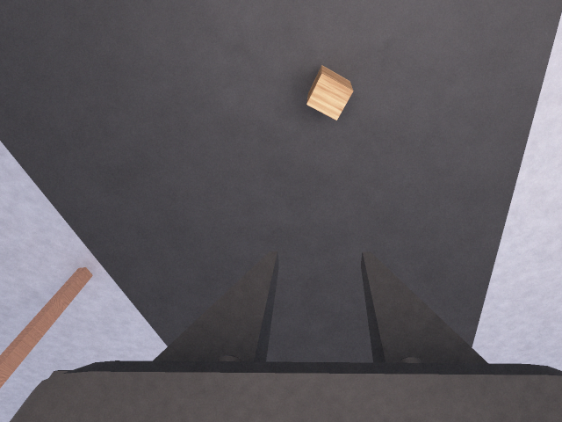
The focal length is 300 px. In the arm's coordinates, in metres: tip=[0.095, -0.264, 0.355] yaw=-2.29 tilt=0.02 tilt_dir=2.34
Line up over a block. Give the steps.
Block: pixel (329, 92)
Going straight down, the gripper lands at: (320, 84)
Error right in the picture ≈ 0.010 m
Error up in the picture ≈ -0.008 m
Picture right, in the arm's axes = (cos(yaw), sin(yaw)) = (cos(-2.29), sin(-2.29)) = (-0.659, -0.752)
Picture up, in the arm's axes = (-sin(yaw), cos(yaw)) = (0.752, -0.659)
Move = error right × picture right + error up × picture up = 0.010 × (-0.659, -0.752) + (-0.008) × (0.752, -0.659) = (-0.013, -0.002) m
Goal = tip + move = (0.095, -0.264) + (-0.013, -0.002) = (0.082, -0.266) m
Distance to move = √((-0.013)² + (-0.002)²) = 0.013 m
Lined up to begin with (within 0.02 m)? 0.013 < 0.02, so yes
